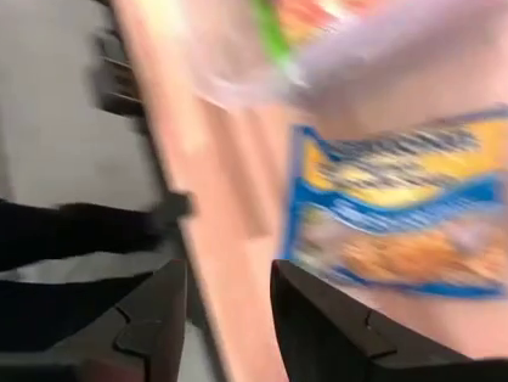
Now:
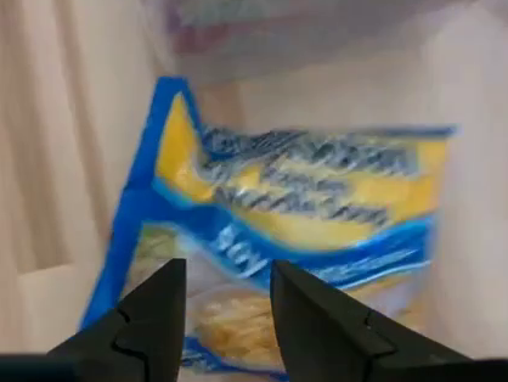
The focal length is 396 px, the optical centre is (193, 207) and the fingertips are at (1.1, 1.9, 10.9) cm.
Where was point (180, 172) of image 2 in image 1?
[314, 175]
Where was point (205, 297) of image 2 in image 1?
[340, 240]
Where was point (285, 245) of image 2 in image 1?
[381, 207]
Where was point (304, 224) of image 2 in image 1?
[394, 193]
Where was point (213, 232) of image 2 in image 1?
[337, 206]
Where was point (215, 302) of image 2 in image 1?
[346, 243]
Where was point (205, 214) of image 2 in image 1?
[332, 196]
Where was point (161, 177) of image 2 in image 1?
[305, 179]
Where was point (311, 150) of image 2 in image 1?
[395, 145]
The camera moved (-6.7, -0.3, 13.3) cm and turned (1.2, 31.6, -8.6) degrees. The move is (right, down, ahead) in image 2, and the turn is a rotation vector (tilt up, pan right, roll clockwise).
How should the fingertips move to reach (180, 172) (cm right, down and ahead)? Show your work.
In image 1: (314, 175)
Lens distortion: small
Without the rotation = (314, 175) rotated by (-1.2, -31.6, 8.6) degrees = (93, 185)
Shift in x = 93 - 180 = -87 px
Pixels from centre = 93 - 193 = -100 px
Depth = (focal length * move right - pixels from centre * move ahead) / shift = (396 * (-6.7) - (-100) * 13.3) / (-87) = (-2653.2 - (-1330)) / (-87) = -1323.2 / (-87) = 15.2 cm
Right of the camera = (x - centre x) * depth / focal length = (180 - 193) * 15.2 / 396 = -0.5 cm
Down from the camera = (y - centre y) * depth / focal length = (172 - 207) * 15.2 / 396 = -1.3 cm
From the fingertips = (right, down, depth) - fingertips = (-0.5, -1.3, 15.2) - (1.1, 1.9, 10.9) = (-1.6, -3.2, 4.3) cm
Between the fingers? no
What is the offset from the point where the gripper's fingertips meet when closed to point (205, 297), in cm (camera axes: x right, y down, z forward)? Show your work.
In image 1: (340, 240)
Lens distortion: small
Without the rotation = (340, 240) rotated by (-1.2, -31.6, 8.6) degrees = (108, 251)
Shift in x = 108 - 205 = -97 px
Pixels from centre = 108 - 193 = -85 px
Depth = (focal length * move right - pixels from centre * move ahead) / shift = (396 * (-6.7) - (-85) * 13.3) / (-97) = (-2653.2 - (-1130.5)) / (-97) = -1522.7 / (-97) = 15.7 cm
Right of the camera = (x - centre x) * depth / focal length = (205 - 193) * 15.7 / 396 = 0.5 cm
Down from the camera = (y - centre y) * depth / focal length = (297 - 207) * 15.7 / 396 = 3.6 cm
From the fingertips = (right, down, depth) - fingertips = (0.5, 3.6, 15.7) - (1.1, 1.9, 10.9) = (-0.6, 1.7, 4.8) cm
Between the fingers? no
